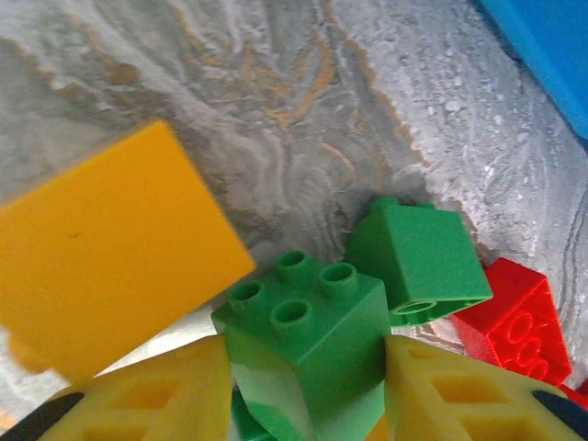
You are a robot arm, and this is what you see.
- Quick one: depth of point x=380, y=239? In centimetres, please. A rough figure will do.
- around 10 cm
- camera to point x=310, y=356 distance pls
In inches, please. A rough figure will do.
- around 3 in
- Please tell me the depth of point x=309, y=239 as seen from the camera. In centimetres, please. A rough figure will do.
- around 11 cm
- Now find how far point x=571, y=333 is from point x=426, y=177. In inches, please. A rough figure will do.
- around 6 in
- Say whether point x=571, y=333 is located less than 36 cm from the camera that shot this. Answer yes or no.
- yes
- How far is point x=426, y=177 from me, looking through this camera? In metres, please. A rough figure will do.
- around 0.12 m
